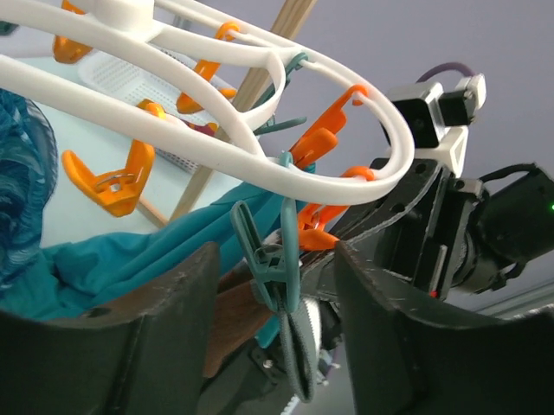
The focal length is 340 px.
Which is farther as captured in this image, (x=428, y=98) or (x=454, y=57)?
(x=454, y=57)

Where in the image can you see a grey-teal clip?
(275, 268)

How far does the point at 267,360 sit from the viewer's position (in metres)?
0.600

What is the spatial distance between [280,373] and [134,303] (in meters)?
0.587

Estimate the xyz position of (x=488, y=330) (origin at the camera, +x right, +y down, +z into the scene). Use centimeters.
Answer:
(2.7, 1.5, 4.0)

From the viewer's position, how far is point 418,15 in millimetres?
621

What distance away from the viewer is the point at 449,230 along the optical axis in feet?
0.638

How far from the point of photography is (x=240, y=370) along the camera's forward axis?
0.568m

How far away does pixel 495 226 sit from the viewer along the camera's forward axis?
233 mm

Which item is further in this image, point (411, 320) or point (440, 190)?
point (440, 190)

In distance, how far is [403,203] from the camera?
0.191 meters

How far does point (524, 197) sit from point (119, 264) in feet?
1.555

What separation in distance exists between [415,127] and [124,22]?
6.97 inches

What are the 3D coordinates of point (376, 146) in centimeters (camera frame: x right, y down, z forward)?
(26.4, -16.2, 83.1)

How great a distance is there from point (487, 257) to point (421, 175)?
9.7 cm

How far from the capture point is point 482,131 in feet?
2.139

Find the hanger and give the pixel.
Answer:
(260, 164)

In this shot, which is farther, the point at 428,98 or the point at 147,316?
the point at 428,98

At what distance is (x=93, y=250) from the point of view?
47.2 cm
